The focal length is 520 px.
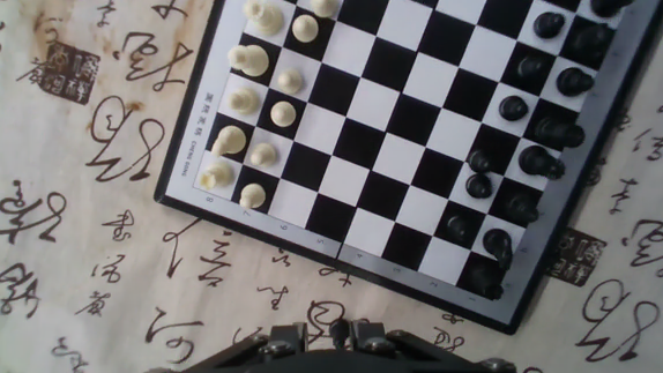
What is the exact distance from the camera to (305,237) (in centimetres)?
29.6

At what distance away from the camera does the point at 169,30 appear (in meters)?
0.295

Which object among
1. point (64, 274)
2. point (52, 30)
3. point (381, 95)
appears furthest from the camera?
point (64, 274)

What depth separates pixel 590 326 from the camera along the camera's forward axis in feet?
1.007

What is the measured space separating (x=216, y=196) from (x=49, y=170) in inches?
4.16

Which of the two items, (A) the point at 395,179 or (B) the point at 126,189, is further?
(B) the point at 126,189

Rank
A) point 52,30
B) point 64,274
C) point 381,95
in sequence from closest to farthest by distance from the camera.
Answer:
point 381,95
point 52,30
point 64,274

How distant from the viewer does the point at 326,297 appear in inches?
12.47

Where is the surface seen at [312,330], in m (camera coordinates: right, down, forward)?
(-0.012, 0.089, 0.323)

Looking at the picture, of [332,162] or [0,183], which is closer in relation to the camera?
[332,162]

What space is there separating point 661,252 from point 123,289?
318 mm

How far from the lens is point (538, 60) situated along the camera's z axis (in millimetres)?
256

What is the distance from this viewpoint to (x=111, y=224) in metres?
0.317

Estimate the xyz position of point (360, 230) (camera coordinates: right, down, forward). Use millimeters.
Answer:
(17, 25, 293)

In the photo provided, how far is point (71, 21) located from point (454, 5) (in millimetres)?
212

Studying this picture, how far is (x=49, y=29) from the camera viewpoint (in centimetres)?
29.9

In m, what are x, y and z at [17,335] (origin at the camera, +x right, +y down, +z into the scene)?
(-0.201, 0.095, 0.337)

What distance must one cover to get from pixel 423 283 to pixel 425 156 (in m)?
0.073

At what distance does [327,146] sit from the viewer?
0.286 metres

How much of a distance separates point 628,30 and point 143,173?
0.903 feet

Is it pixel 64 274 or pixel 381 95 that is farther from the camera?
pixel 64 274

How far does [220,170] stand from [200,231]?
0.049 metres

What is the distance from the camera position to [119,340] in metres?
0.331
